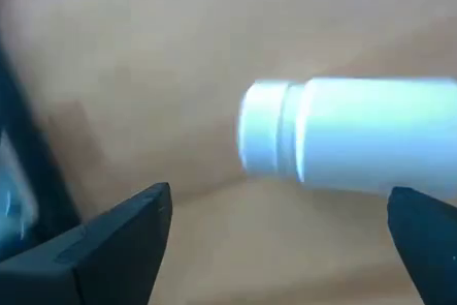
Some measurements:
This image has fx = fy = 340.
in-plane offset from the gripper's centerline to the pill bottle near column 355, row 136	25mm right; 19mm up.
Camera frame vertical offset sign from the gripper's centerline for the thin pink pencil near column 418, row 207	Not found.
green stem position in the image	Not in this picture.
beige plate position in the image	Not in this picture.
